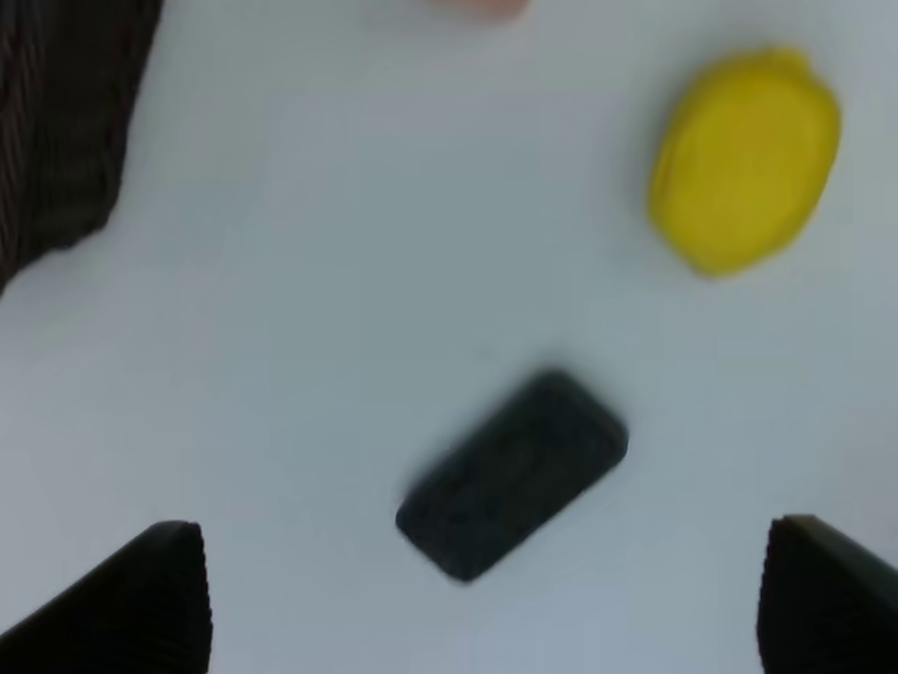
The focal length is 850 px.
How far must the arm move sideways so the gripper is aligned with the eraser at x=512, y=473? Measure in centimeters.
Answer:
In the left-right direction, the eraser at x=512, y=473 is displaced from the claw by 2.3 centimeters right.
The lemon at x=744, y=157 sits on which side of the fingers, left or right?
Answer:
Aligning the TCP with the lemon at x=744, y=157 requires a shift to the right.
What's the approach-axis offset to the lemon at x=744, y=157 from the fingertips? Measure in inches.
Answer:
Looking down the gripper's axis, the fingertips are behind the lemon at x=744, y=157 by 7.4 inches.
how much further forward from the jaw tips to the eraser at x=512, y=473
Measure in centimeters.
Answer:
The gripper's remaining advance to be level with the eraser at x=512, y=473 is 22.3 centimeters.
